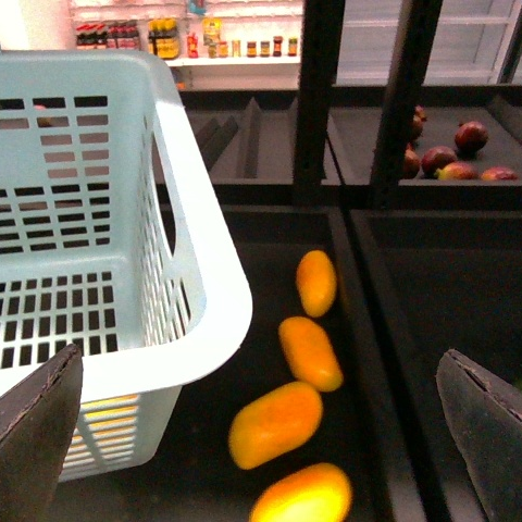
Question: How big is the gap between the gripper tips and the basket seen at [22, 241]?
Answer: 36.2 cm.

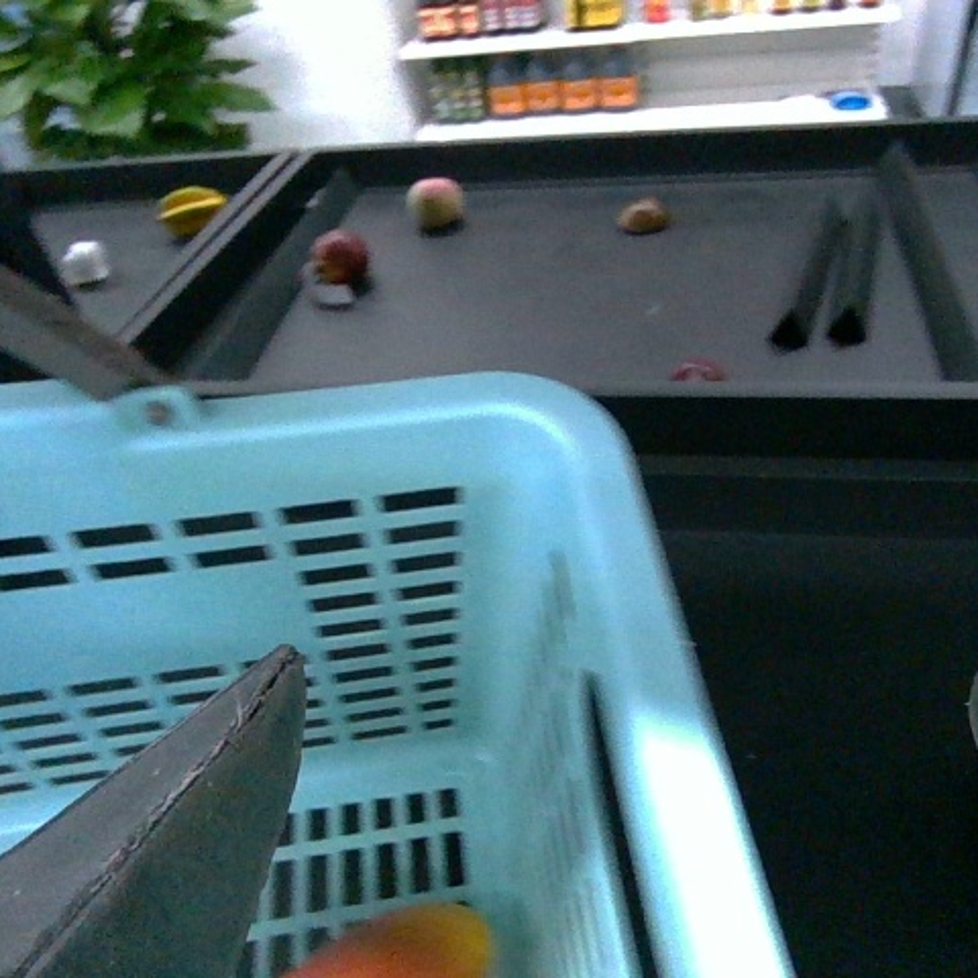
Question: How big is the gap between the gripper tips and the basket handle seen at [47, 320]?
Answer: 18.6 cm.

